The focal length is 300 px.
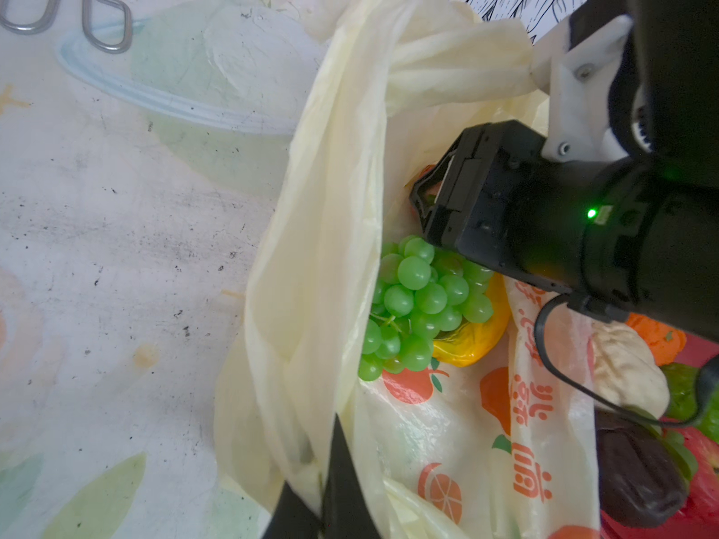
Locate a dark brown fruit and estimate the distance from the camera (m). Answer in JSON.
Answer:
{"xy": [634, 466], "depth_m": 0.210}

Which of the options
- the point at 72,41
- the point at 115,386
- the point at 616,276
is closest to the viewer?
the point at 616,276

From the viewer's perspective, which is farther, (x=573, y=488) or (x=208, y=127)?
(x=208, y=127)

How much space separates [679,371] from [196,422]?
379 mm

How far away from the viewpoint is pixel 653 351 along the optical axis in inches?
10.98

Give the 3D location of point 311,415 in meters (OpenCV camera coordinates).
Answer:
(-0.014, 0.037, 0.082)

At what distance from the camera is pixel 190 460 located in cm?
15.4

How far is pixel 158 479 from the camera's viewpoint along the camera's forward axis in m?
0.145

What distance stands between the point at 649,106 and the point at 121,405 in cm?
23.5

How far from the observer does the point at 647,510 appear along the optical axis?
0.661 feet

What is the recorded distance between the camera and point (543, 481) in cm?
19.4

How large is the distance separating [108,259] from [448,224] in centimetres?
19.3

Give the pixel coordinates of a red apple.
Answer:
[714,485]

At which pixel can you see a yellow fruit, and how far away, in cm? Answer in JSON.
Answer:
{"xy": [471, 336], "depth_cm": 22.6}

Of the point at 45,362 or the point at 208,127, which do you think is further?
the point at 208,127

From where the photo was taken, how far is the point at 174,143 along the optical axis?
197 mm

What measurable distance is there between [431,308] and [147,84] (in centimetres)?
24.7

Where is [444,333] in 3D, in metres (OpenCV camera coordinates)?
(0.058, 0.042, 0.224)

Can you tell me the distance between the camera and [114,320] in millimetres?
154

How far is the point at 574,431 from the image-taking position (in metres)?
0.200
